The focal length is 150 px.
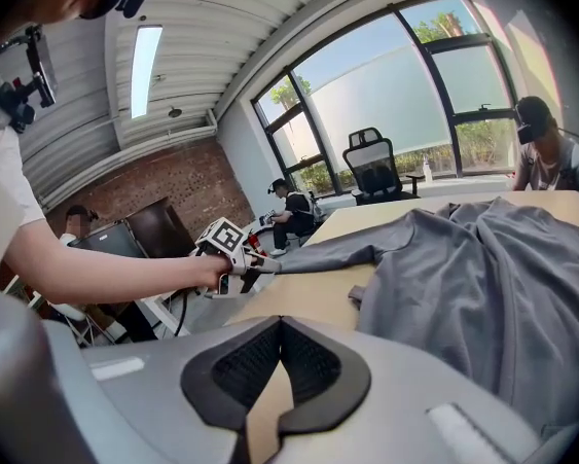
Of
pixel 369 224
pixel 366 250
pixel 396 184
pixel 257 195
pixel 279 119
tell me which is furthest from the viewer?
pixel 257 195

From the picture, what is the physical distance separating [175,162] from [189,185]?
1.732ft

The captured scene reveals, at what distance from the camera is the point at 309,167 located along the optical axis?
247.2 cm

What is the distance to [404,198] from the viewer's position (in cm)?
119.8

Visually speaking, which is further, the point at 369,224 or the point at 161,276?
the point at 369,224

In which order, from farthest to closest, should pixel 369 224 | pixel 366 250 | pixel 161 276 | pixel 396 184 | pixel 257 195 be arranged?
pixel 257 195, pixel 396 184, pixel 369 224, pixel 366 250, pixel 161 276

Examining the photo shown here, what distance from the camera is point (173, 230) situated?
934 mm

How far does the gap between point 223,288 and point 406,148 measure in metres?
2.276

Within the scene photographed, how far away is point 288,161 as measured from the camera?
2.609m

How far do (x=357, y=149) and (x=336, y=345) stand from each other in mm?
1720

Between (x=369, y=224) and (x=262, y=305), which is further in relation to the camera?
(x=369, y=224)

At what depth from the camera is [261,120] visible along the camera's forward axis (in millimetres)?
2379

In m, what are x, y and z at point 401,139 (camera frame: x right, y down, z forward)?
(1.342, -1.119, 1.489)

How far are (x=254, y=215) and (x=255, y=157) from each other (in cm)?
131.6

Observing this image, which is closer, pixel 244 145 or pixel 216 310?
pixel 216 310

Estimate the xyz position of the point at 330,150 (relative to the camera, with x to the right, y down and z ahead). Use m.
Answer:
(0.601, -1.185, 2.097)

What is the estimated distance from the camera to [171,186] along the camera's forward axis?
7.503 ft

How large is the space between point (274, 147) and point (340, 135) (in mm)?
1175

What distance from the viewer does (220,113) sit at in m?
2.358

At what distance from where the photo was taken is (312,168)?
2.446 meters

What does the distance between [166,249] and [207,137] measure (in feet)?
9.479

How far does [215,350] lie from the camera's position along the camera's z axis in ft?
0.196

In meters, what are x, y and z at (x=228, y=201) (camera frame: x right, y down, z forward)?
(-1.256, -0.653, 3.059)
